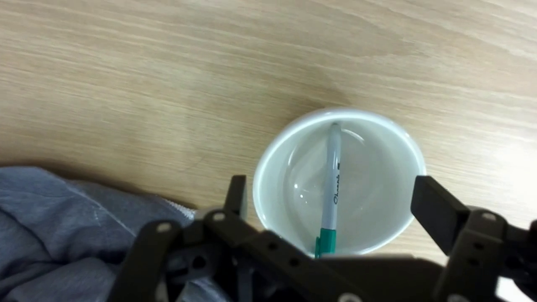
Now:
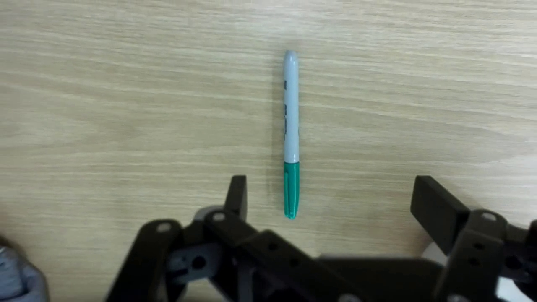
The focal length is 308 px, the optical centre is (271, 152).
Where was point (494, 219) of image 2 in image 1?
on the gripper
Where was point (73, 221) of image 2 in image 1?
out of view
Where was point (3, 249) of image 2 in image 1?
out of view
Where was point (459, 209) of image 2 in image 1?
on the gripper
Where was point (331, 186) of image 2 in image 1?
[204, 58]
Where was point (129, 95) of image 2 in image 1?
out of view
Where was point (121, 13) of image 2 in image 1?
out of view
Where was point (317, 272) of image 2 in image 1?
on the gripper
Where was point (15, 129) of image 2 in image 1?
out of view
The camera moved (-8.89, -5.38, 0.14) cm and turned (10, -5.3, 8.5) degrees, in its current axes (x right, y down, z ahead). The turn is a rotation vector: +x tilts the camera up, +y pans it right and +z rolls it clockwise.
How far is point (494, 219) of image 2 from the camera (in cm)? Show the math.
Same point in image 1: it moves with the camera, so can't triangulate
Depth: about 11.4 cm
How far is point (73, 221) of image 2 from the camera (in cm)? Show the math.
Same point in image 1: out of view, so can't triangulate
Depth: about 28.3 cm
